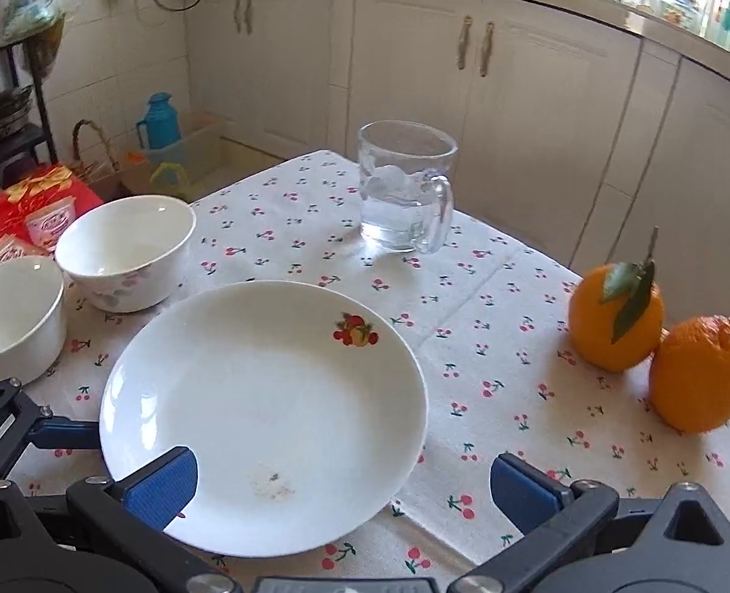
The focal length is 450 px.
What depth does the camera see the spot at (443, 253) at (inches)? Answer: 16.0
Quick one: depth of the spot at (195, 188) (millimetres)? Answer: 1621
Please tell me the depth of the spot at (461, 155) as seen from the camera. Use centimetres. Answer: 114.9
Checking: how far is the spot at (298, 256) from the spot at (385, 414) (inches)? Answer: 7.0
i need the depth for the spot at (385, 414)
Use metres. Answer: 0.256
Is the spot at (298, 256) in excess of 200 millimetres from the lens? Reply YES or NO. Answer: YES.
